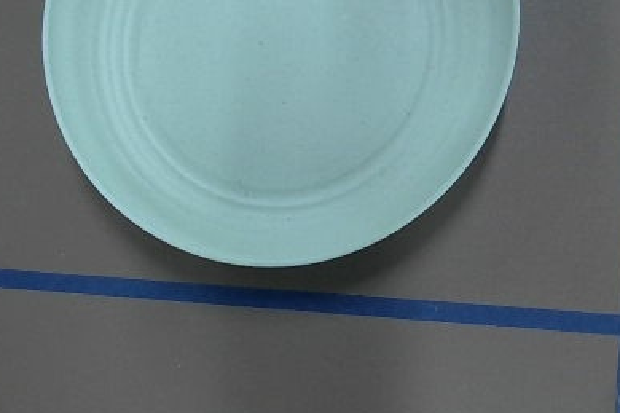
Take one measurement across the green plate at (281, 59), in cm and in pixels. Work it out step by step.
Physical size ~ 22.4 cm
Edges: (47, 75), (510, 75)
Size in pixels = 510 - 47 = 463 px
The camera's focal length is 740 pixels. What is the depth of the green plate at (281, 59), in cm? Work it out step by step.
Distance from the camera = focal length * physical size / size in pixels = 740 * 22.4 / 463 = 35.8 cm
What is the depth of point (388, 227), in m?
0.341
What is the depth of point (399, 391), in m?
0.369
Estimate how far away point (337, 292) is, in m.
0.373
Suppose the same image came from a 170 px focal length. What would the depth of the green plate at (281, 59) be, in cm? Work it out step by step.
Distance from the camera = focal length * physical size / size in pixels = 170 * 22.4 / 463 = 8.2 cm
